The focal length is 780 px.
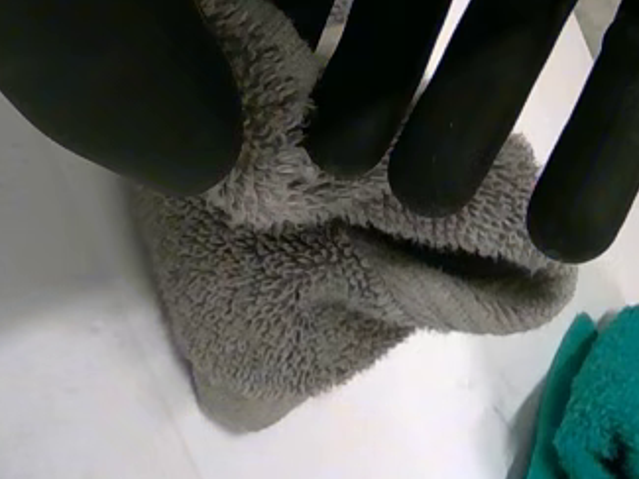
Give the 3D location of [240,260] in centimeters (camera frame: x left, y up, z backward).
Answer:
(1.7, -0.5, -17.1)

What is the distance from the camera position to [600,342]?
1.247 feet

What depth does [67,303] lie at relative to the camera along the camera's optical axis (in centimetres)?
18.1

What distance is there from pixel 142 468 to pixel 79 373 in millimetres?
27

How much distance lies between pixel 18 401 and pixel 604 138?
0.128 meters

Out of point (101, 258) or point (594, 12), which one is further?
point (594, 12)

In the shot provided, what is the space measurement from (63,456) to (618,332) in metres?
0.307

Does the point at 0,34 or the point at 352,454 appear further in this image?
the point at 352,454

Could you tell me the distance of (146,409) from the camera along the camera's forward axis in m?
0.189

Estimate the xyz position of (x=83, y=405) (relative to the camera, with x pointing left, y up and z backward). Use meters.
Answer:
(0.053, -0.038, -0.177)

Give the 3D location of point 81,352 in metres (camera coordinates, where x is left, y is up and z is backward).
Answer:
(0.055, -0.026, -0.180)

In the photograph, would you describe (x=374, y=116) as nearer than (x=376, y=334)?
Yes

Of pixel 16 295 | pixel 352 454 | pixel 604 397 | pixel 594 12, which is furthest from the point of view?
pixel 594 12

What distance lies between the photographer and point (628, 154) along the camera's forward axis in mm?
119

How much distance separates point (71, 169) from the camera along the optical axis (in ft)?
0.629

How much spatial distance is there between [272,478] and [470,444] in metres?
0.110

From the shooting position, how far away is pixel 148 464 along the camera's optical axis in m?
0.185

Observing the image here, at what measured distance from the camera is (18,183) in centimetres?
18.0

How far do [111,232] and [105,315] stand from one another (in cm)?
2.2

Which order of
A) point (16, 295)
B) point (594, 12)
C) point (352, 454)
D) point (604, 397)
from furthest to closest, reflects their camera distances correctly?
point (594, 12), point (604, 397), point (352, 454), point (16, 295)

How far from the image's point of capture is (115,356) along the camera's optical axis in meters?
0.186

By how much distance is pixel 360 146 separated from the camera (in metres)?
0.128

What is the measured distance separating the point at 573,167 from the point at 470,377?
0.666 feet
